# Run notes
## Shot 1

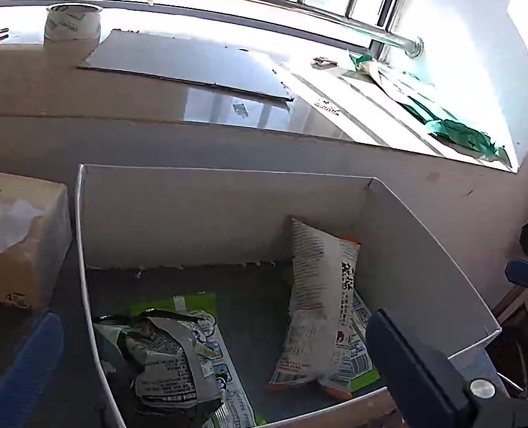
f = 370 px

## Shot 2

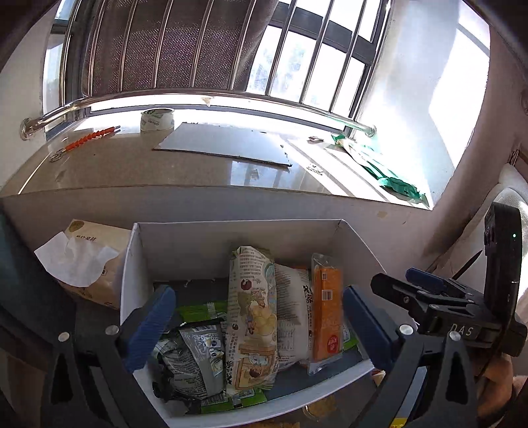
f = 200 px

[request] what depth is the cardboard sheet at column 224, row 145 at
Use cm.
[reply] 39.6 centimeters.
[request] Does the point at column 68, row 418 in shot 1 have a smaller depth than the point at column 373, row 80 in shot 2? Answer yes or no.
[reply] Yes.
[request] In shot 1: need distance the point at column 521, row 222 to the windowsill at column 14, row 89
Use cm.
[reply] 106.4 centimeters.
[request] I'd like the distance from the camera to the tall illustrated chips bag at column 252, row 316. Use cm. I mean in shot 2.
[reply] 20.2 centimeters.
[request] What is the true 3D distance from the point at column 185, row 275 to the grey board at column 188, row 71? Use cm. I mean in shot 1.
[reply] 26.8 centimeters.
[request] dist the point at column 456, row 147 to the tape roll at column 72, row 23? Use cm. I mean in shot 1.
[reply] 65.4 centimeters.
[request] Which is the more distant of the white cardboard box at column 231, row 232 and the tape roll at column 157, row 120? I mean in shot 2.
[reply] The tape roll.
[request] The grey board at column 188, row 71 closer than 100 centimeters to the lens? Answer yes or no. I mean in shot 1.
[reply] Yes.
